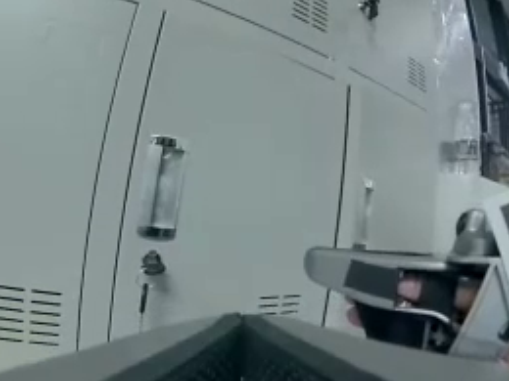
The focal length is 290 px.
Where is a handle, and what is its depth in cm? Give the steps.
Pixel: (165, 157)
Edge pixels: (156, 236), (168, 136)
Apparent span = sqrt((168 - 156)^2 + (236 - 136)^2) = 101 px
Actual span: about 10.8 cm
Distance from the camera = focal length * actual span / apparent span = 290 * 10.8 / 101 = 31.0 cm
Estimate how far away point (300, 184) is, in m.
0.39
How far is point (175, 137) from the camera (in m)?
0.31
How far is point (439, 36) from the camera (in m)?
0.73
